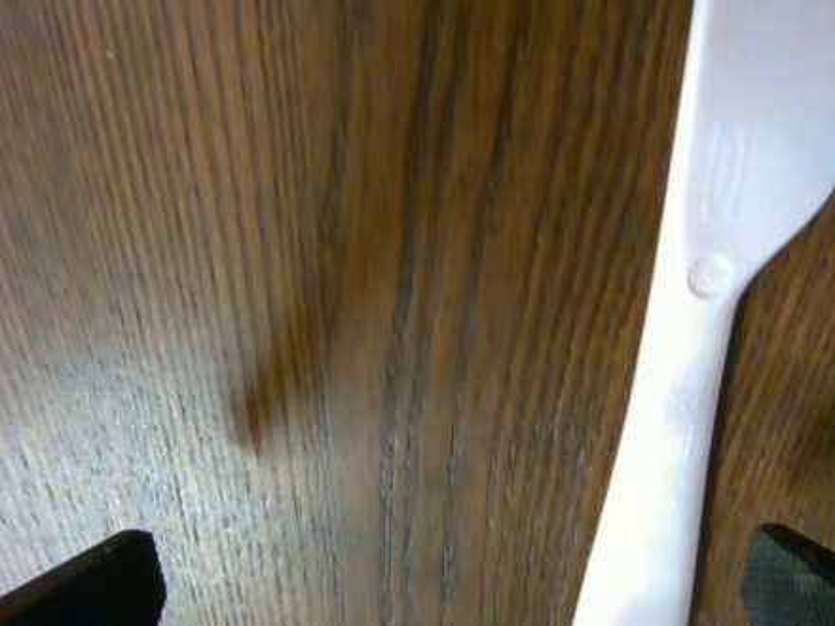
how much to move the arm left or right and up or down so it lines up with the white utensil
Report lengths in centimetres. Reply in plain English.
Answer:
Aligning the claw with the white utensil in the gripper's own frame takes 4.1 centimetres to the right and 7.1 centimetres up.
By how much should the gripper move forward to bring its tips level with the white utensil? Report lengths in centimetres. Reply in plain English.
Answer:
The approach-axis offset between the TCP and the white utensil is 1.3 centimetres.
